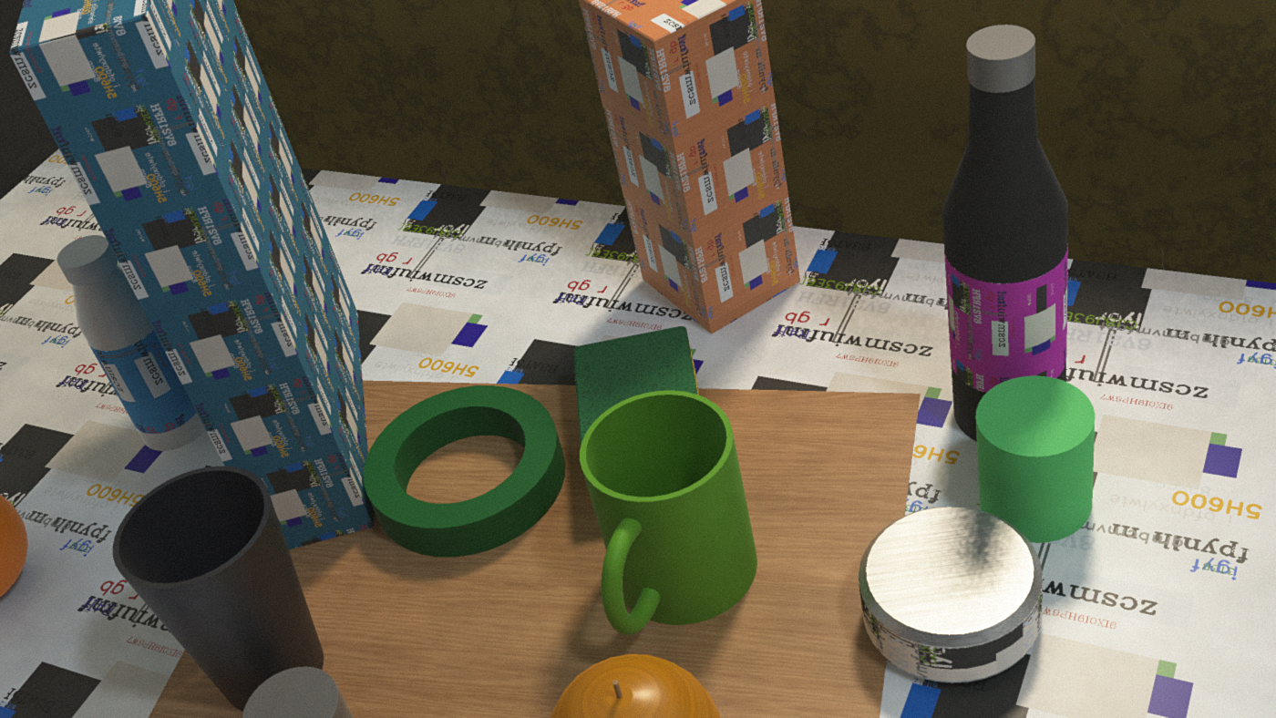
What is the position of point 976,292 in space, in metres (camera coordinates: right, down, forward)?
(0.167, -0.033, 0.732)

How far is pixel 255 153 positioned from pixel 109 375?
0.19 meters

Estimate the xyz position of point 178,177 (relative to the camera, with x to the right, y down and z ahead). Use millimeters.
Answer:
(-209, -83, 676)

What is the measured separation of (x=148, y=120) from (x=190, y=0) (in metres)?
0.10

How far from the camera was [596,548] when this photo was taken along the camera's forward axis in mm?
795

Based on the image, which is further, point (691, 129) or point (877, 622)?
point (691, 129)

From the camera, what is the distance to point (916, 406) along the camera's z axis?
0.83 m

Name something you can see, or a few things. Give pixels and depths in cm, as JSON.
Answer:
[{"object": "mug", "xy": [674, 532], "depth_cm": 70.1}, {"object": "cup", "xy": [232, 601], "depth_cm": 68.8}]

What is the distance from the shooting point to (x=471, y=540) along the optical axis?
80.1 cm

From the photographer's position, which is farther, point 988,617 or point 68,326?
point 68,326

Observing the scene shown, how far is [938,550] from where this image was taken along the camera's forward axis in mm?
707

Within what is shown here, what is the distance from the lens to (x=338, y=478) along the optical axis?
80.9 centimetres

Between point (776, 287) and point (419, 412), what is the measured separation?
0.765 feet

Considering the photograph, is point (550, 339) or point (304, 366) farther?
point (550, 339)

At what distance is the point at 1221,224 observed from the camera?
3.358ft

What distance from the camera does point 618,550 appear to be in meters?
0.69

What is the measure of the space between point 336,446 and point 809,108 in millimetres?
481

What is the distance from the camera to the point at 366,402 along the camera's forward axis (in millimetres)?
920
